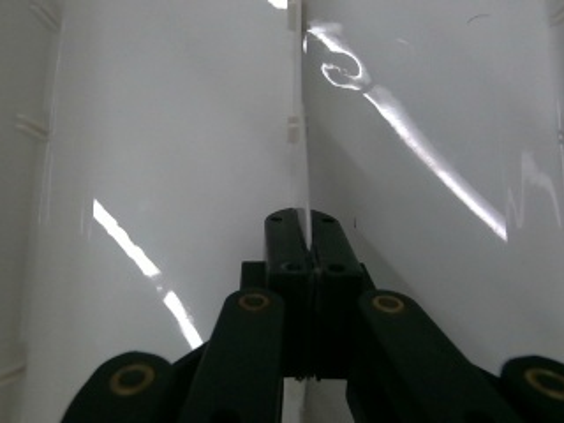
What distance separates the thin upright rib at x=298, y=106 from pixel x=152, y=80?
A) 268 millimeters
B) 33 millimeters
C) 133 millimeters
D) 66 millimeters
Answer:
D
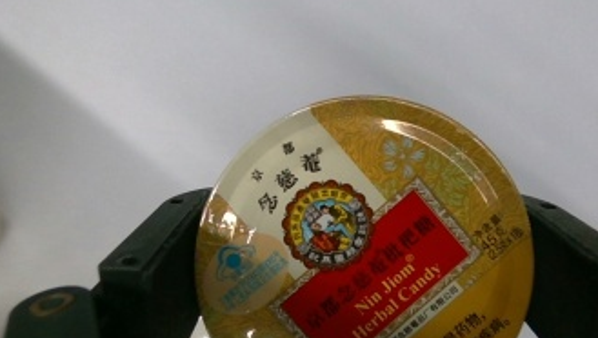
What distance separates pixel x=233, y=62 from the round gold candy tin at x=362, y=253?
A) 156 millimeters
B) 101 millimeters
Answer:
A
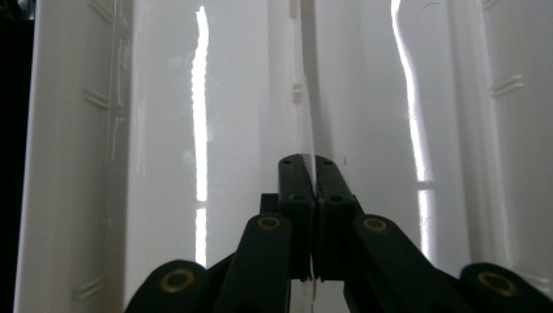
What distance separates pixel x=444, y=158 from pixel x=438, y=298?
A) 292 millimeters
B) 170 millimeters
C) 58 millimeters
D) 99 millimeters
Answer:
B
